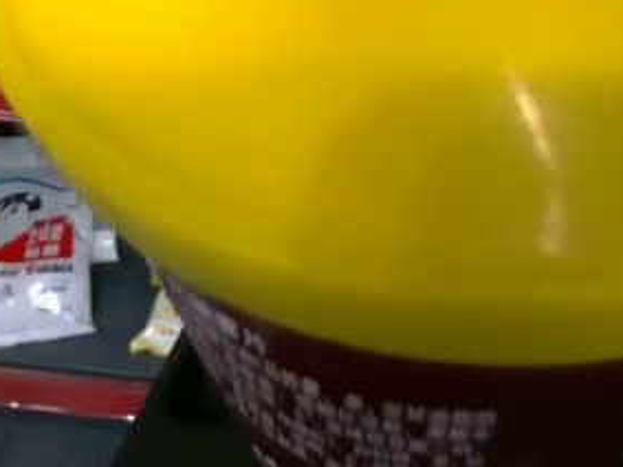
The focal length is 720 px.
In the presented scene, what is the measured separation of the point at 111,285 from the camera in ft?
2.403

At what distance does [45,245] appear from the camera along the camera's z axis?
0.713 metres

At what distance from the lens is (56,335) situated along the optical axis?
0.700 metres

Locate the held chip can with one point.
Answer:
(425, 430)

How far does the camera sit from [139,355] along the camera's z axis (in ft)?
2.275

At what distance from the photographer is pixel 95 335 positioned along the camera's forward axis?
2.309 ft
